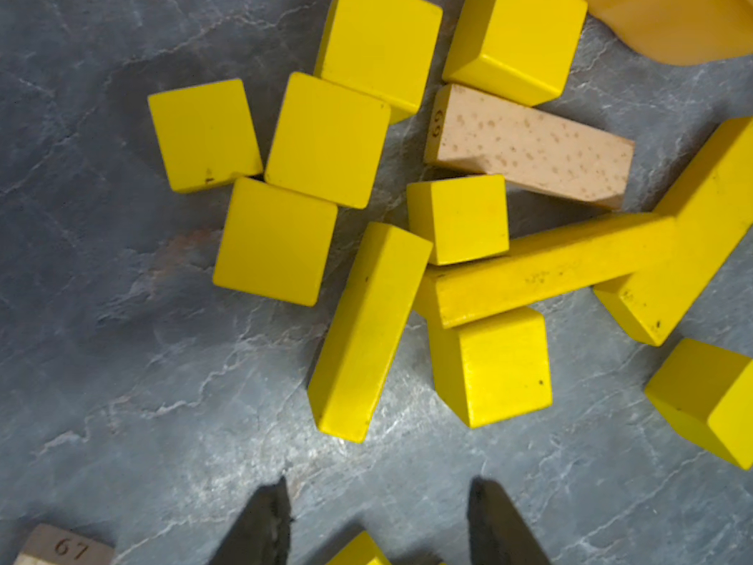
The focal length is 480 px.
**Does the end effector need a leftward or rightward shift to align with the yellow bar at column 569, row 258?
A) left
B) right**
B

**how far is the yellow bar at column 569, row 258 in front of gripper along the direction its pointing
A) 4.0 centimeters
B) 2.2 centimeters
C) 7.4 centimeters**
C

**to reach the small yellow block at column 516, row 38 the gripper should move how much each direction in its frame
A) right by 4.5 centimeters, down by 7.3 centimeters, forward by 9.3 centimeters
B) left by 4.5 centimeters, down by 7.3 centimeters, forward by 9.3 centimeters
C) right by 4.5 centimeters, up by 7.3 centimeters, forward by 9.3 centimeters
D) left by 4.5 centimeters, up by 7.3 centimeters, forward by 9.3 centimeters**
C

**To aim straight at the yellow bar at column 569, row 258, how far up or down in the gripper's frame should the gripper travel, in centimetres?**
Up by 1.2 centimeters.

